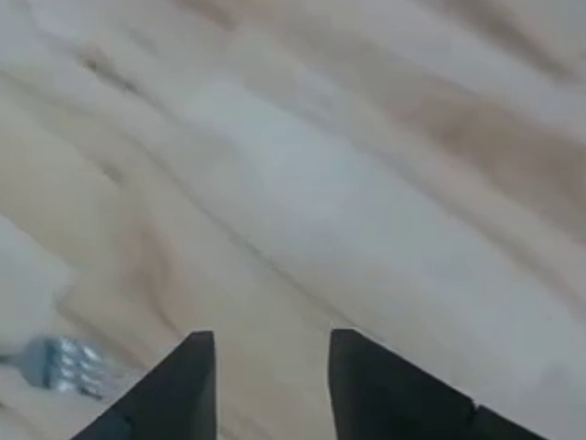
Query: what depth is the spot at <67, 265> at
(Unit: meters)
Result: about 0.257 meters
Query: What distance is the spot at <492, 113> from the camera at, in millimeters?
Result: about 251 millimeters
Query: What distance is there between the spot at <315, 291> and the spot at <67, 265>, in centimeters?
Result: about 11.0 centimeters
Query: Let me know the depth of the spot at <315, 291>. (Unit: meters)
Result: about 0.252 meters
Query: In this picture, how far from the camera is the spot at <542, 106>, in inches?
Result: about 9.9 inches
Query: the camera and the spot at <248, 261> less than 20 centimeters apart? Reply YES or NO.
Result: NO
